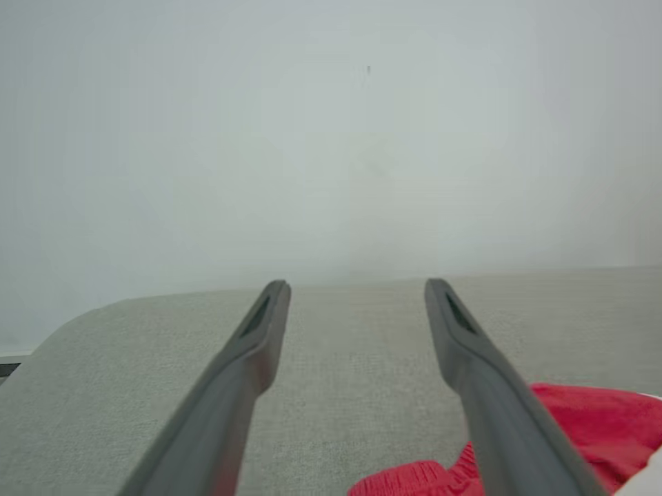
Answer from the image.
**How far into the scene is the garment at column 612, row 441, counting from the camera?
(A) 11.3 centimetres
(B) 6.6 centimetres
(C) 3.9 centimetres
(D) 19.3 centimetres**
(D)

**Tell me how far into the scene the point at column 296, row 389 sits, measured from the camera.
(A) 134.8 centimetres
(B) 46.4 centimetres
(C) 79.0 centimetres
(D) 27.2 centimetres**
(D)

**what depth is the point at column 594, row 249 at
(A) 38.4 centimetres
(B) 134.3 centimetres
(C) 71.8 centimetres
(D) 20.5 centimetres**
(C)

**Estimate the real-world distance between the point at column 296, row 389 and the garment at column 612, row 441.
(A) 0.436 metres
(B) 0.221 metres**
(B)

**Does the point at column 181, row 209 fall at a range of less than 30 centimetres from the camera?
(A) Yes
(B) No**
(B)

